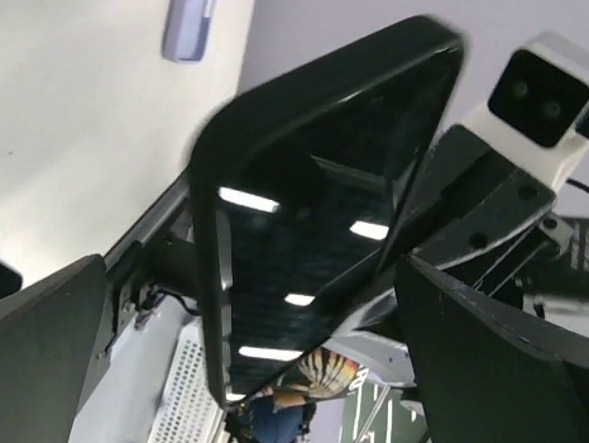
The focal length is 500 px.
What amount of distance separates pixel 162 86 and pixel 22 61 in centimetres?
20.4

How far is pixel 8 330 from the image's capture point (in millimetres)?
87

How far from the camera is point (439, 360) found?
117 millimetres

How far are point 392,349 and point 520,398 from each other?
0.500 feet

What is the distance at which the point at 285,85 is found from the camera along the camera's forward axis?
0.105 metres

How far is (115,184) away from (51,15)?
174 mm

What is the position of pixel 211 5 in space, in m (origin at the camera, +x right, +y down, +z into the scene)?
(-0.079, -0.206, 0.463)

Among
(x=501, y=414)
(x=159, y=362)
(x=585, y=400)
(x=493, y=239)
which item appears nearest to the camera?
(x=585, y=400)

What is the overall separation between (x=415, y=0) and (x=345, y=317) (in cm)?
59.1

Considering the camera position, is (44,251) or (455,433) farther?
(44,251)

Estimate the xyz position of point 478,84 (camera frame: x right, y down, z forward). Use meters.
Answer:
(0.254, -0.190, 0.700)

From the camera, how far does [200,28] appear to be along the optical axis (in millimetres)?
465

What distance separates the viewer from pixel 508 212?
0.232 m

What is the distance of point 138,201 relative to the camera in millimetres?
466

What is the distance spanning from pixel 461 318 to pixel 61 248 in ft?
1.031

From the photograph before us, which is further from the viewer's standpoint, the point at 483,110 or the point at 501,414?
the point at 483,110

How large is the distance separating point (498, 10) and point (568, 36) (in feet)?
0.309

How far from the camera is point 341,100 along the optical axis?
10.5 cm

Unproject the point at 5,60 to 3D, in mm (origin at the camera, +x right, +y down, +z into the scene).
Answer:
(-139, -78, 226)

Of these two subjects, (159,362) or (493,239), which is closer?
(493,239)

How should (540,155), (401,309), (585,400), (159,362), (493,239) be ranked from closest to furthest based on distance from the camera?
(585,400), (401,309), (493,239), (540,155), (159,362)

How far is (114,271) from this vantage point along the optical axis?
462 mm

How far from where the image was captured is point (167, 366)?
85.6 cm
